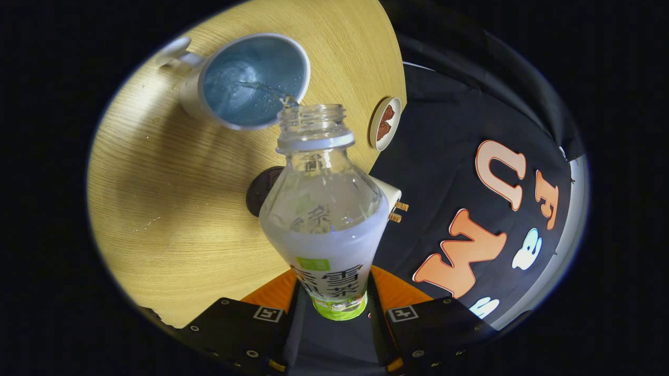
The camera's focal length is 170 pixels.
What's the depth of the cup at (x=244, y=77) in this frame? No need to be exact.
13 cm
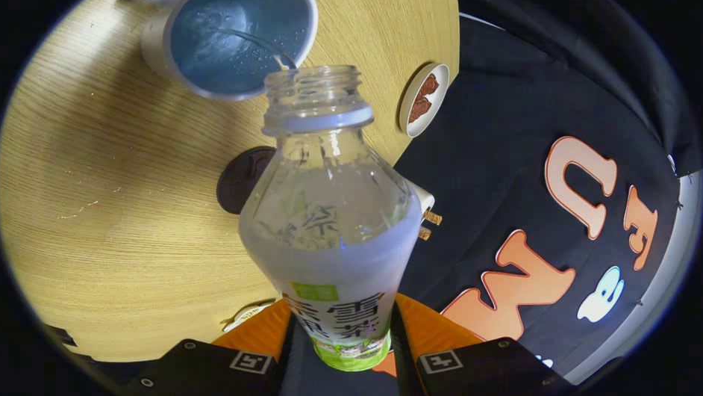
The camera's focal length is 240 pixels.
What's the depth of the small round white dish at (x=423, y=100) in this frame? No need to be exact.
47 cm
